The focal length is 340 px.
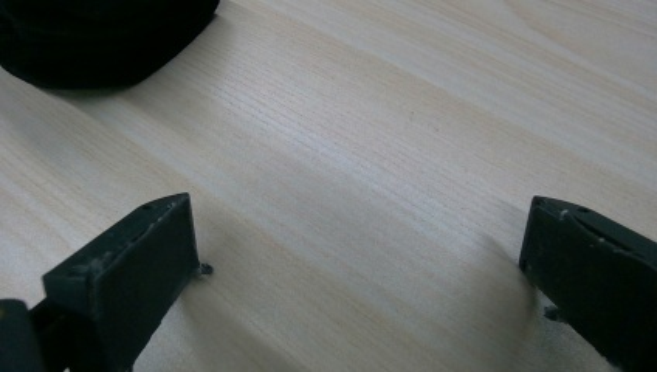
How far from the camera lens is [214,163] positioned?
0.11 m

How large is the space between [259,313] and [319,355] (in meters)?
0.02

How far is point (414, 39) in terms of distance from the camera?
0.14m

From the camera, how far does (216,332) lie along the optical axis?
9.1 cm

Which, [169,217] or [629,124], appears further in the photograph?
[629,124]

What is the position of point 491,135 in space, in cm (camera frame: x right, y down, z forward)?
(5.9, -1.8, 12.0)

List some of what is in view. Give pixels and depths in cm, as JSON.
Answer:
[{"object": "cloth", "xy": [99, 36], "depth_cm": 11.8}]

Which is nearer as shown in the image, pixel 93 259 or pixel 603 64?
pixel 93 259

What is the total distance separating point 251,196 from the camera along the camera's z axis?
10.9 centimetres

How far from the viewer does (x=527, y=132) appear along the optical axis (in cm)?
12.1

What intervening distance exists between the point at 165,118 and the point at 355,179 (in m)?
0.07

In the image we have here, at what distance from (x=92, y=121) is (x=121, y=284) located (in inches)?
3.48

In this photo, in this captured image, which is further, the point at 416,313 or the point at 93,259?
the point at 416,313

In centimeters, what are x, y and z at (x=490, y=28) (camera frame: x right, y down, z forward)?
(7.0, -6.8, 14.3)

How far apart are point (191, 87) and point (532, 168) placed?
127mm

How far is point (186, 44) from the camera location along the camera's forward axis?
0.14 metres

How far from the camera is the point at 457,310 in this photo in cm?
9.4

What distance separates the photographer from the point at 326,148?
117mm
